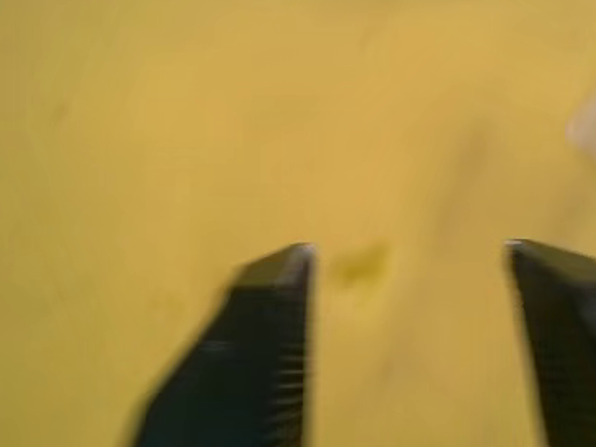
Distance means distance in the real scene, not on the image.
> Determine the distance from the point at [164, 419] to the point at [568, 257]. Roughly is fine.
57 mm
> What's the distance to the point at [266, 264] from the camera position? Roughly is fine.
94 mm
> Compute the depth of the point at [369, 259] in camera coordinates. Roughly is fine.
158 mm
